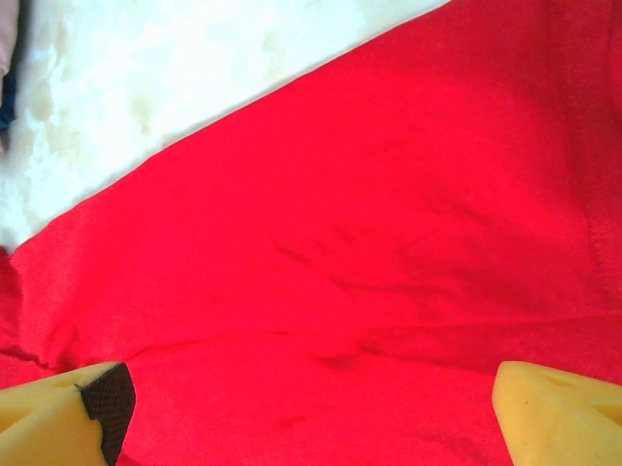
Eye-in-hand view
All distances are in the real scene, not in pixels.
Straight-line distance, the spot at column 112, row 355 to the spot at column 230, row 254: 14.5 cm.
Relative to the camera, the spot at column 288, row 79 sits at a depth of 20.8 cm.
Seen from the camera, the spot at column 170, row 333 lies at a depth of 25.9 cm.
The spot at column 169, row 90 is at a depth of 25.1 cm.
The estimated distance from the spot at column 169, row 90 to the spot at column 288, row 79 is 9.3 cm.
From the viewpoint of this photo, the spot at column 251, row 314 is 22.6 cm away.
The z-distance from the camera to the spot at column 230, row 254 is 22.9 cm.
